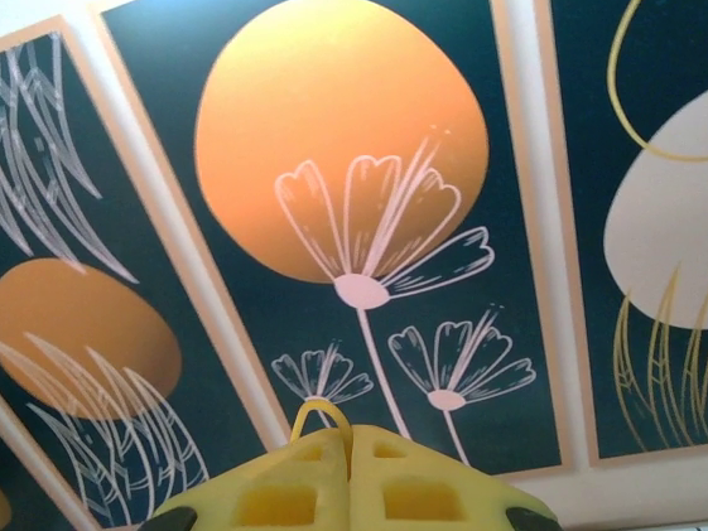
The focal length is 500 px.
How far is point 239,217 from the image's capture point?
0.485 m

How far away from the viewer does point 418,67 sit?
1.364 feet

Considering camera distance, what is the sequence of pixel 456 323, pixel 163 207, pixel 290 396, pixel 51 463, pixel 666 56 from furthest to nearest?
pixel 51 463, pixel 290 396, pixel 456 323, pixel 163 207, pixel 666 56

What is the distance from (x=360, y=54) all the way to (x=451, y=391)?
368 mm

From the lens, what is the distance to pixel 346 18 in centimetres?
40.2

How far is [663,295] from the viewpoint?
0.499 m

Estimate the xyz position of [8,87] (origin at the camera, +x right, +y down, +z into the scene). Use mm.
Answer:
(-314, -161, 440)

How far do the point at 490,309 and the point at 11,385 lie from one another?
1.914ft

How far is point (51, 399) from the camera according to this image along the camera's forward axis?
0.609m

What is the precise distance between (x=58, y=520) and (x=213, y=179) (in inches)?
23.99

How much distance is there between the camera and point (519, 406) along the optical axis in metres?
0.572

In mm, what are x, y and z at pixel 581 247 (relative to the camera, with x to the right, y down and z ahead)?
(216, -17, 481)

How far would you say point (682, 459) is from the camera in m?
0.593

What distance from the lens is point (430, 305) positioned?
518 mm

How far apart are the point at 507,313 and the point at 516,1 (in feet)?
0.938

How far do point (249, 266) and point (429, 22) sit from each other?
0.918 feet

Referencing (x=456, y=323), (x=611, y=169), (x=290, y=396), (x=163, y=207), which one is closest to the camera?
(x=611, y=169)

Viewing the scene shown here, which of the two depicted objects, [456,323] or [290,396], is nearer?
[456,323]

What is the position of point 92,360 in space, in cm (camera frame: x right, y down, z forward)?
(-31.0, 11.2, 57.7)

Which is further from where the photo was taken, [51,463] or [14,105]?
[51,463]

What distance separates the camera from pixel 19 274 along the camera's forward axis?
20.80 inches

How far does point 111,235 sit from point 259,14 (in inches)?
10.35

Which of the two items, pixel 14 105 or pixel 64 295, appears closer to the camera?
pixel 14 105
